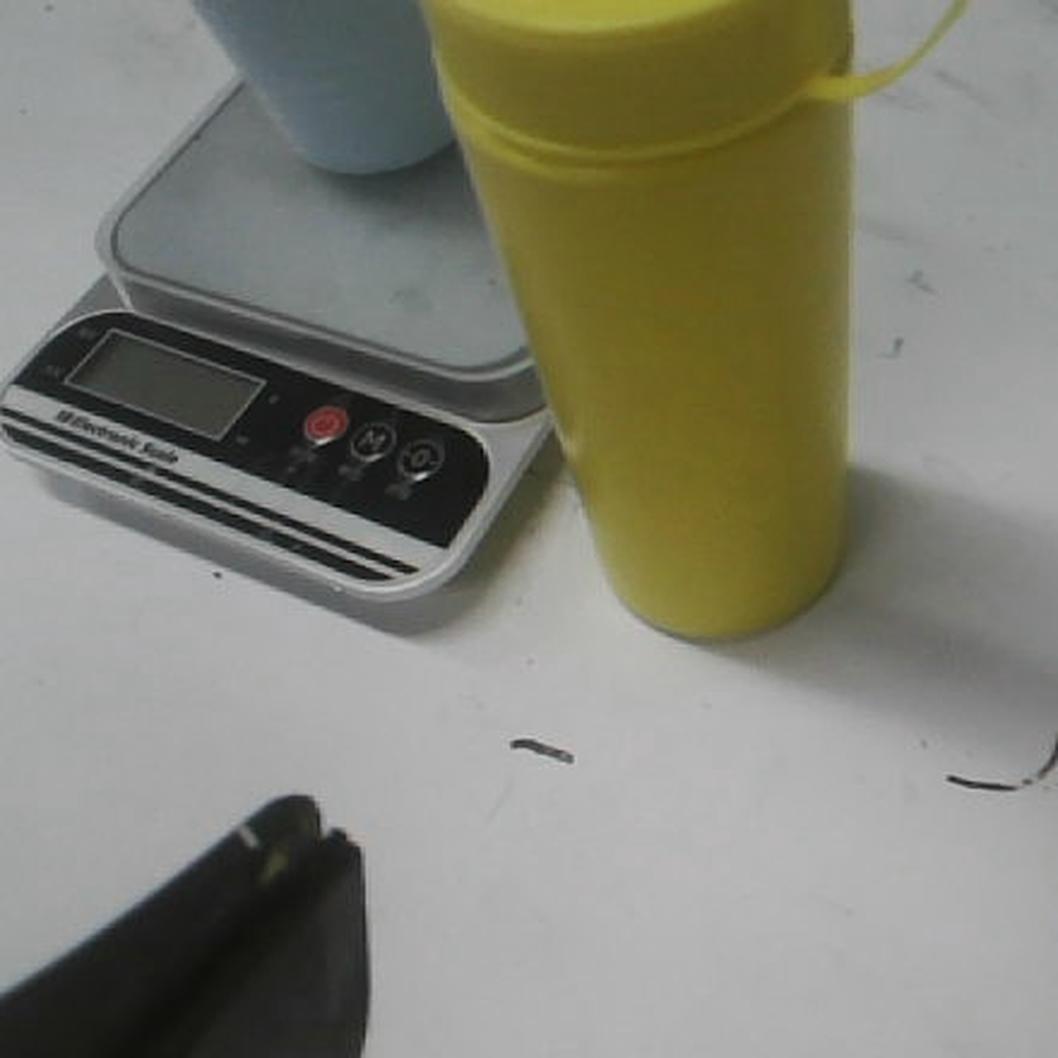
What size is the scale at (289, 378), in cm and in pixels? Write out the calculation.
True size ≈ 12.2 cm
Edge pixels: (195, 542), (426, 162)
Apparent size = √((426 - 195)² + (542 - 162)²) = 445 px
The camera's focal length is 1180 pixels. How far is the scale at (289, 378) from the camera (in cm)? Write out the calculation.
Depth = focal length · true size / apparent size = 1180 · 12.2 / 445 = 32.4 cm
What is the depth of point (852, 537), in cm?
30.0
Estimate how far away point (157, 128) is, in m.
0.413
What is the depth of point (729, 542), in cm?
25.1
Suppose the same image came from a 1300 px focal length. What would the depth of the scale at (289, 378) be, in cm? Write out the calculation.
Depth = focal length · true size / apparent size = 1300 · 12.2 / 445 = 35.6 cm
